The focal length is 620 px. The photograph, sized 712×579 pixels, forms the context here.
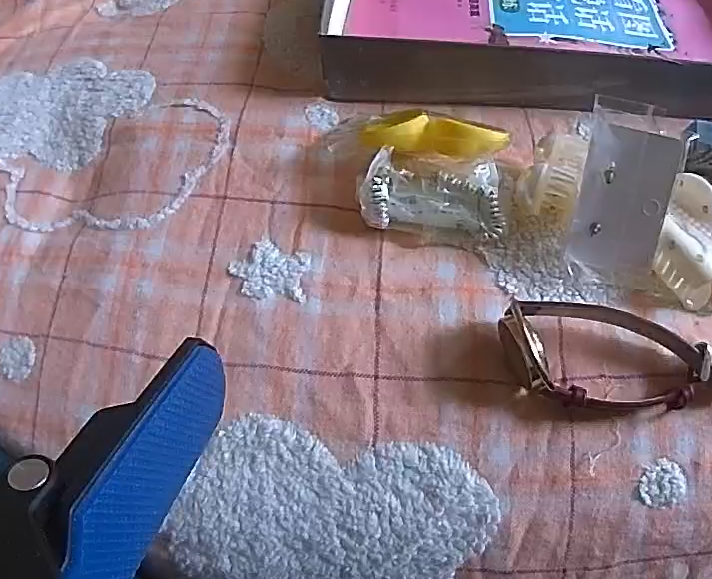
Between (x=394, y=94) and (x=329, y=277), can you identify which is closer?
(x=329, y=277)

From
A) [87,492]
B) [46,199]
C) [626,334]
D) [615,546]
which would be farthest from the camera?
[46,199]

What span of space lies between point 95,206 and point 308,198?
112 mm

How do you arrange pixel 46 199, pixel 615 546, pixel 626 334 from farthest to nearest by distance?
1. pixel 46 199
2. pixel 626 334
3. pixel 615 546

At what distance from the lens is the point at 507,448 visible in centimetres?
22.9

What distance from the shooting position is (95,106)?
0.33 m

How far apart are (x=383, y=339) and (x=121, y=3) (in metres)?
0.33

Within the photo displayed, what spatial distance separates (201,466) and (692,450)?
0.644ft

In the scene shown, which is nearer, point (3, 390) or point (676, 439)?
point (676, 439)

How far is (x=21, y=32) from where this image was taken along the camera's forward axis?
15.30 inches

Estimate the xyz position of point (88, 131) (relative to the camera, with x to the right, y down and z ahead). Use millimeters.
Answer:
(-156, -83, 322)

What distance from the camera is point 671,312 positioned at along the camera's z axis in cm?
24.8

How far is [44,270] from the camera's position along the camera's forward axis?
27.8 centimetres

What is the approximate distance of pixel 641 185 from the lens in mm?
236

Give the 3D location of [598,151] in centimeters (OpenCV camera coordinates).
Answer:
(10.0, -5.6, 23.6)

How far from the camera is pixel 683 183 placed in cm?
25.3

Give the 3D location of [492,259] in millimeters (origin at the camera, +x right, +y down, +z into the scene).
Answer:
(60, -13, 267)

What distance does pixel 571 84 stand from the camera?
295 millimetres

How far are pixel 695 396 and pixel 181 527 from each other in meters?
0.22

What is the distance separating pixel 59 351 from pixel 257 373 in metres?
0.10

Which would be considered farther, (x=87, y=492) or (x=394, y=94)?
(x=394, y=94)

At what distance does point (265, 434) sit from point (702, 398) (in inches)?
7.00

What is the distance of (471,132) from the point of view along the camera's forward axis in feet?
0.87
